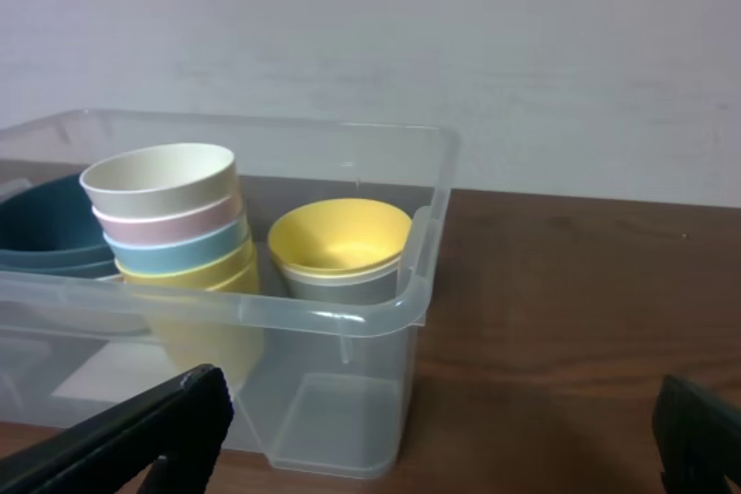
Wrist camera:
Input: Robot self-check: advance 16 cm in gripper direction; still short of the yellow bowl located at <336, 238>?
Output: yes
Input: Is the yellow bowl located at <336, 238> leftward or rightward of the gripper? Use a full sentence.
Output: Measured against the claw, the yellow bowl located at <336, 238> lies left.
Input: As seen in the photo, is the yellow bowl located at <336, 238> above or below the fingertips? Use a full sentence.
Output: The yellow bowl located at <336, 238> appears above the fingertips in the photo.
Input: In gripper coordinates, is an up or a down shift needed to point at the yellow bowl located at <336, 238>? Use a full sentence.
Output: In the end effector's frame, the vertical direction toward the yellow bowl located at <336, 238> is down.
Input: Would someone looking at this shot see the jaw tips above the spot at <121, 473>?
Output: Yes.
